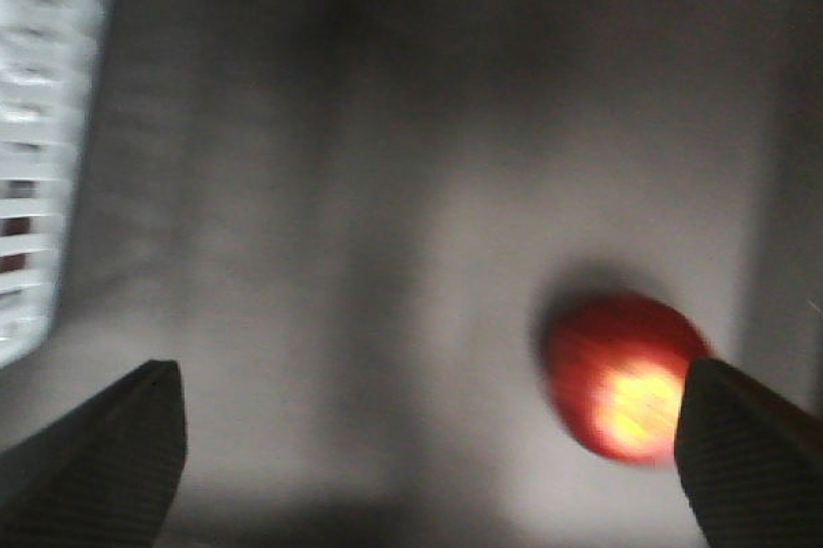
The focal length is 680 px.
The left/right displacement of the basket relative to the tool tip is 16.2 cm to the left.
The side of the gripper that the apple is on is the right.
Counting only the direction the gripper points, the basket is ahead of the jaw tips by 18.0 cm.
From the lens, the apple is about 27.6 cm away.
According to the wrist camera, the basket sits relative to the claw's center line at 0.9 cm up.
